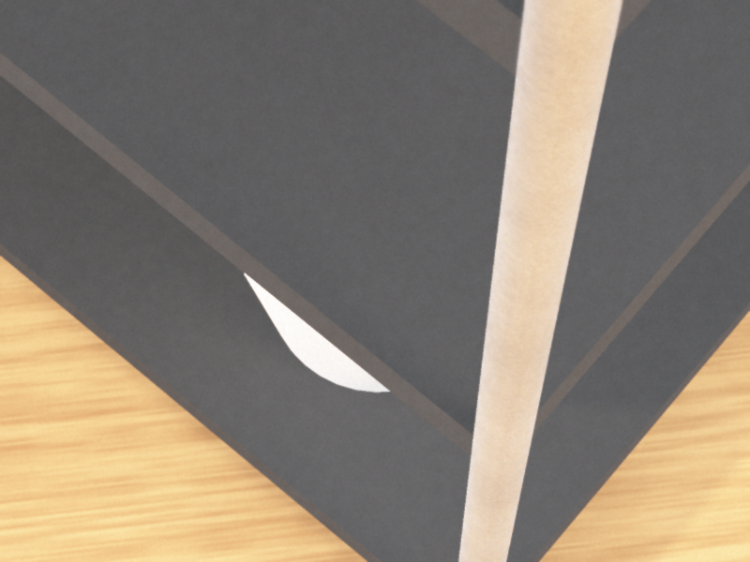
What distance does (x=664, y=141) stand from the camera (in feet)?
1.506

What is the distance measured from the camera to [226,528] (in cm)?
63.5

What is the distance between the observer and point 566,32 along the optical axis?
0.828 feet

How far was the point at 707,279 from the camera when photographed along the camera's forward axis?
2.097ft

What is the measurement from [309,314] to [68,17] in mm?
75

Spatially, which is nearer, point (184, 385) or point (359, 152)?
point (359, 152)

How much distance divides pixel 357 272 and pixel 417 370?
0.022 meters

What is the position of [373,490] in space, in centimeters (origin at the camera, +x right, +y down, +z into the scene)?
(0.0, 5.4, 62.2)

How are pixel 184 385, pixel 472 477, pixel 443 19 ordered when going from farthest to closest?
pixel 184 385 > pixel 472 477 > pixel 443 19

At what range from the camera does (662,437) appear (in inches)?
25.26

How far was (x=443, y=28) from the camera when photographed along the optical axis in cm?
46.7

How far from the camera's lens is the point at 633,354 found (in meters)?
0.633

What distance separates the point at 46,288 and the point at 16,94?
0.180 feet

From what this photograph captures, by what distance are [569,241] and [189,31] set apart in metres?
0.165

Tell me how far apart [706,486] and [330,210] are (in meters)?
0.217

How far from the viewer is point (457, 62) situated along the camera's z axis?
1.524 feet

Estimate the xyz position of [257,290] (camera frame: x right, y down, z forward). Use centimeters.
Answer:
(-2.8, 0.2, 56.8)

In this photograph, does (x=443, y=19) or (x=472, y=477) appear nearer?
(x=443, y=19)

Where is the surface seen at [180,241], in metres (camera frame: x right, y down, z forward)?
(-0.052, -0.011, 0.644)

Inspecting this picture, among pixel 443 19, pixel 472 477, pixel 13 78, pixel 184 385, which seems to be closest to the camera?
pixel 443 19

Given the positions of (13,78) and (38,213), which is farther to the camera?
(38,213)

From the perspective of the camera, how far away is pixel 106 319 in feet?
2.090
